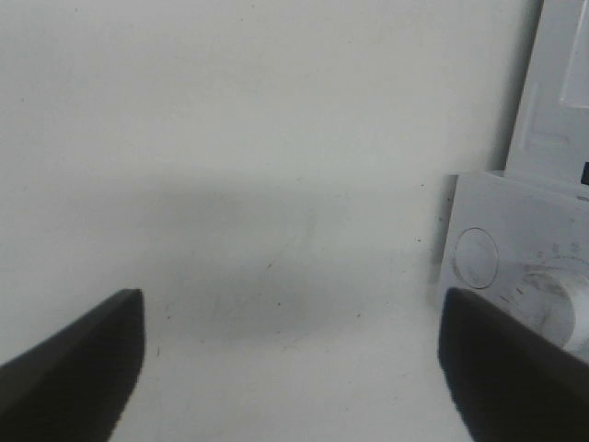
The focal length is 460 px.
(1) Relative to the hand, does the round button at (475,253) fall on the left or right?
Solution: Should be right.
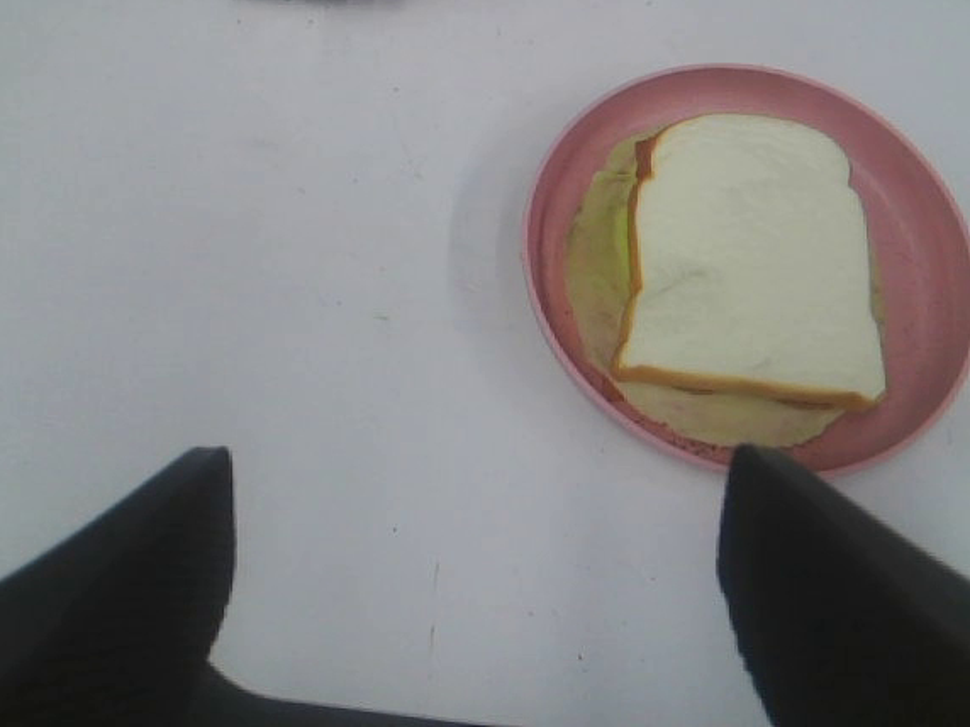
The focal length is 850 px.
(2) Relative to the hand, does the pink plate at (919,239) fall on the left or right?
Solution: Should be right.
